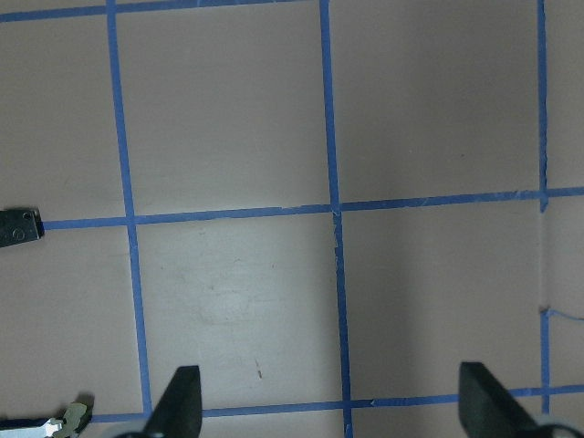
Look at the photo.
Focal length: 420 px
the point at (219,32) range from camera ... 19 in
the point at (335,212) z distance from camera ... 19 in
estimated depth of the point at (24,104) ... 19 in
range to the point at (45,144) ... 19 in
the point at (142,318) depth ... 20 in
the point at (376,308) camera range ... 20 in
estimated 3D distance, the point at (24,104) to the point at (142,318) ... 11 in
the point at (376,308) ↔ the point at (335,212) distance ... 5 in
